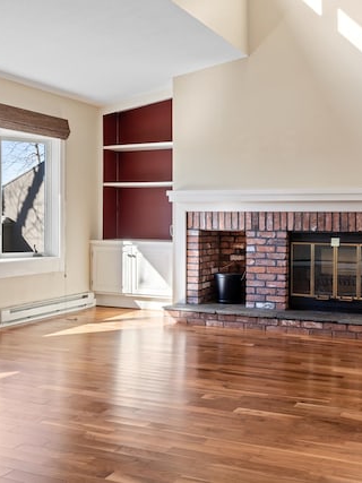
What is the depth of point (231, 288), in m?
6.32
